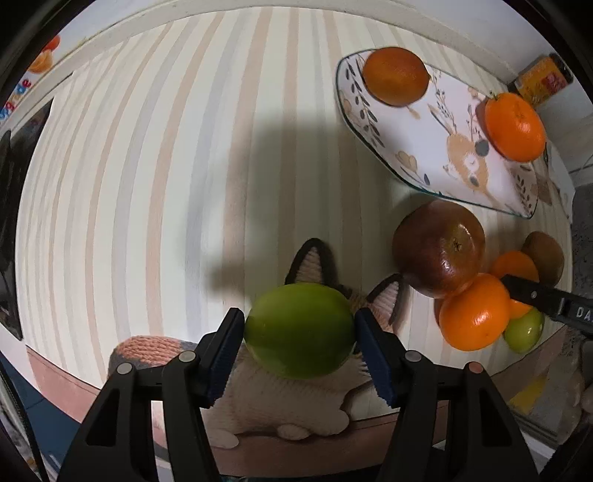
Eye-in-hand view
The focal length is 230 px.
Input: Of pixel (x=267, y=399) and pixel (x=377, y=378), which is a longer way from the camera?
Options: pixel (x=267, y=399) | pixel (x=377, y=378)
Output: pixel (x=267, y=399)
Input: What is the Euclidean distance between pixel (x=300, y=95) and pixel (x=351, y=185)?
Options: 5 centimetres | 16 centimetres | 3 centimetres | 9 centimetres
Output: 9 centimetres
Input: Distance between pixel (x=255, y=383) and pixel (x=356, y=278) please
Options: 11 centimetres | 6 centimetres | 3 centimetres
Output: 11 centimetres
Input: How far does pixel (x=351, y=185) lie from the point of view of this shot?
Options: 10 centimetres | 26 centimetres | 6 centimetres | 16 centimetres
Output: 16 centimetres
